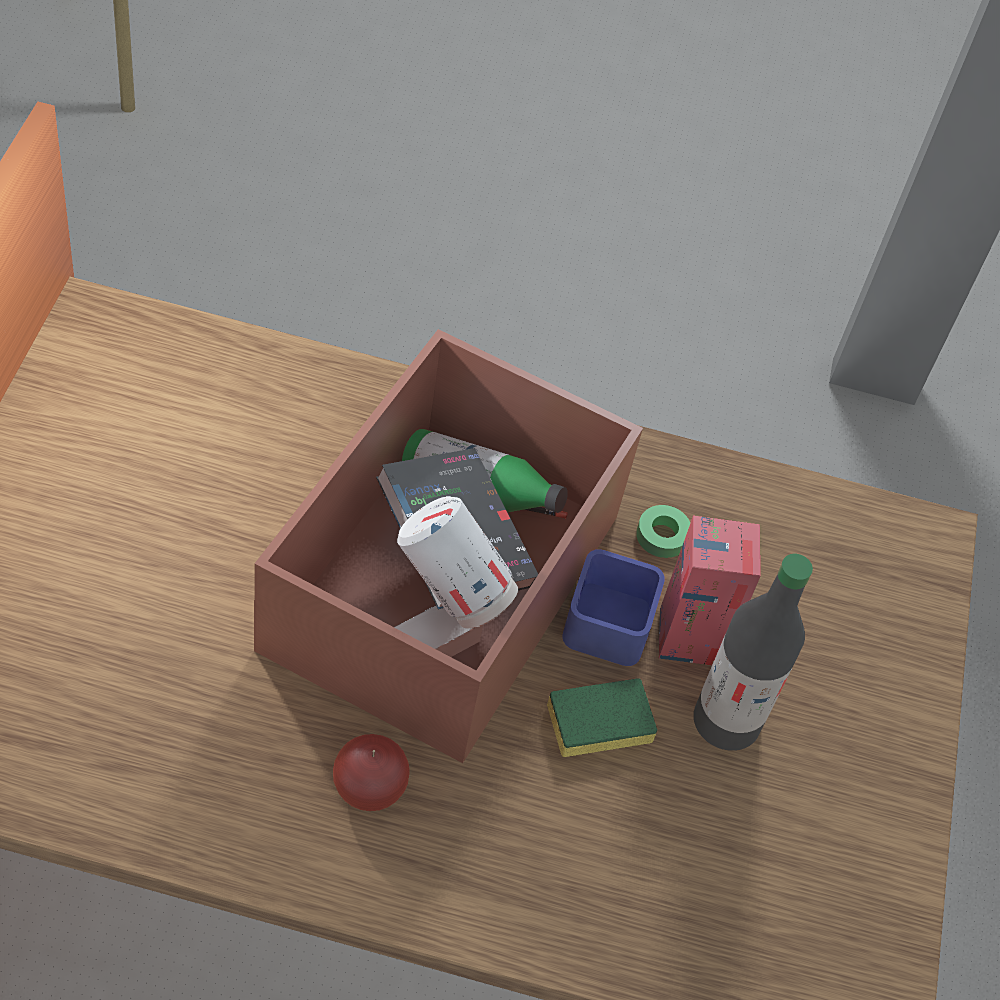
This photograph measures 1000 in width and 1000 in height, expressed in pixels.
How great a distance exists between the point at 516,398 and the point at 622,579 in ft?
0.78

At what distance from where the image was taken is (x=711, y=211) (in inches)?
136.11

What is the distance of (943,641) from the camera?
199.0cm

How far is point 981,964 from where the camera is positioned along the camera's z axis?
2.56m

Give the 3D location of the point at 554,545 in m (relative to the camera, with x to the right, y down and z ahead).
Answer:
(0.063, 0.053, 2.002)

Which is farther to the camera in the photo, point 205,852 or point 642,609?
point 642,609

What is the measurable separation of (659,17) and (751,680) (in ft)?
7.88

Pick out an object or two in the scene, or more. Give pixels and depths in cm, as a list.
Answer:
- box (708, 588): 181.2 cm

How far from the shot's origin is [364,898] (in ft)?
5.65

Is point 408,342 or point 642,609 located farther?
point 408,342

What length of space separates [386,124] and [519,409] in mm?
1680

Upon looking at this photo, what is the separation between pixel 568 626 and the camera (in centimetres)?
190.1

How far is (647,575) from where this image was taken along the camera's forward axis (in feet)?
6.35

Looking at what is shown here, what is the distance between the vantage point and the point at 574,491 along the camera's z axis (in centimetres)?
202.8

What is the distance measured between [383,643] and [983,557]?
1.61 m

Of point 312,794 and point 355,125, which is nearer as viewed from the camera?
point 312,794

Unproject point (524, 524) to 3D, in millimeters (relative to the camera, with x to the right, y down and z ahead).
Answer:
(29, 29, 2014)

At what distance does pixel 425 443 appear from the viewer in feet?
6.51
